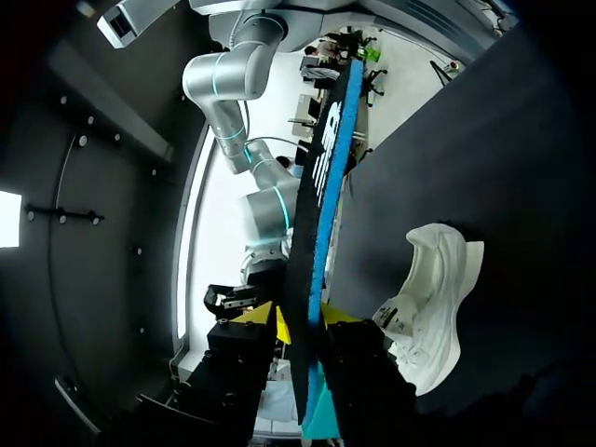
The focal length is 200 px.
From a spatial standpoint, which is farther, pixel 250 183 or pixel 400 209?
pixel 250 183

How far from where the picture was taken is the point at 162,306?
2661 millimetres

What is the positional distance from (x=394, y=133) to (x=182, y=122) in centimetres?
356.1

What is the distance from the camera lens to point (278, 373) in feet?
7.714

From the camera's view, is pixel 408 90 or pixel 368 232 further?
pixel 408 90

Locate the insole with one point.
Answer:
[321,186]

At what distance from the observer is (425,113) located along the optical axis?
33.5cm

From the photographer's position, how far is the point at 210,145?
2.919 m

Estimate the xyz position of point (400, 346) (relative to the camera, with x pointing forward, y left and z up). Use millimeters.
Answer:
(209, -145, -164)

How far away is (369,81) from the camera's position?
2.150 metres

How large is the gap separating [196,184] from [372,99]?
10.097 ft

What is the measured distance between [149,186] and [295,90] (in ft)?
10.635

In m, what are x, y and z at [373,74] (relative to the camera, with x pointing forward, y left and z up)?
(2.032, -1.121, 2.215)

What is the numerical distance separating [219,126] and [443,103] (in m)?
0.551

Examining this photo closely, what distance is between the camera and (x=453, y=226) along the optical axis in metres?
0.258

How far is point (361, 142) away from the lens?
280.7 centimetres

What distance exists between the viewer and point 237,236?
3130 millimetres

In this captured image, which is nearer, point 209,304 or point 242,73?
point 242,73
